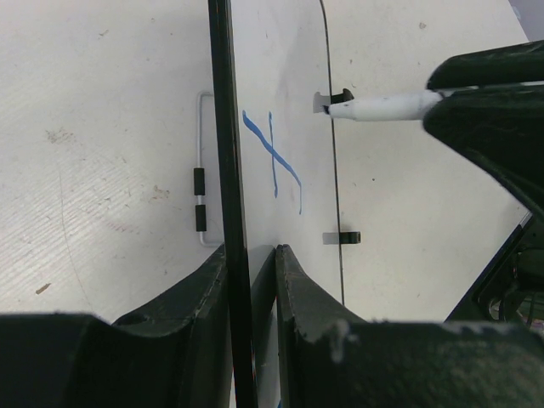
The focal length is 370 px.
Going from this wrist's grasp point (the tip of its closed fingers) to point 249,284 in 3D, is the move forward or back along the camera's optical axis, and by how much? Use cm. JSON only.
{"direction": "back", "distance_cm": 3.9}

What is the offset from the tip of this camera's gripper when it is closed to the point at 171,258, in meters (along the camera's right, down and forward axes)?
(-0.088, 0.033, 0.195)

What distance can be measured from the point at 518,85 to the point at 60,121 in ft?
1.079

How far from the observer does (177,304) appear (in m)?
0.083

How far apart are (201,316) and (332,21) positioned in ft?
1.425

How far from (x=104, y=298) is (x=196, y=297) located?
27.3 centimetres

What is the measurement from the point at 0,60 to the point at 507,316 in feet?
2.163

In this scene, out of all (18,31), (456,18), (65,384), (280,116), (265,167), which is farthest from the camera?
(456,18)

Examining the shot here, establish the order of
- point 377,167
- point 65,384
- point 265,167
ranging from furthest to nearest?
point 377,167 → point 265,167 → point 65,384

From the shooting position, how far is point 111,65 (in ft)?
1.086

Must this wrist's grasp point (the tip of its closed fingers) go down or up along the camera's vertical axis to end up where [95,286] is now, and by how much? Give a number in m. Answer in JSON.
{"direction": "down", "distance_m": 0.054}

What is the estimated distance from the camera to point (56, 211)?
309mm

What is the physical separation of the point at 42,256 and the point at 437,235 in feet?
1.457

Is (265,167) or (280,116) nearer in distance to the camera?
(265,167)

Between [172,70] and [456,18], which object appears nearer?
[172,70]

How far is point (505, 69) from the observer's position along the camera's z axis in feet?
0.339

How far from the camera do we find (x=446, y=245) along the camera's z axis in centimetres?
48.5

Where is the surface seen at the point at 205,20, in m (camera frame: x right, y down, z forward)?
(-0.067, -0.183, 0.368)

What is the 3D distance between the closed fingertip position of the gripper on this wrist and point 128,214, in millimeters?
220

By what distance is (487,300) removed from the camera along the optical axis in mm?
501

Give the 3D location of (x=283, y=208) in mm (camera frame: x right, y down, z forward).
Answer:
(5, 2, 161)

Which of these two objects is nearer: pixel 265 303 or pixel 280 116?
pixel 265 303

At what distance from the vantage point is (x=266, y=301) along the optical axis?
0.125 m

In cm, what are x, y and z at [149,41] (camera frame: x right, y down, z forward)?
(-11.6, -15.3, 34.5)

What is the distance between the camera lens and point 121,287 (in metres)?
0.326

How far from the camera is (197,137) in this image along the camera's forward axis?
0.359m

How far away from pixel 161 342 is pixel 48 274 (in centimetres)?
31.5
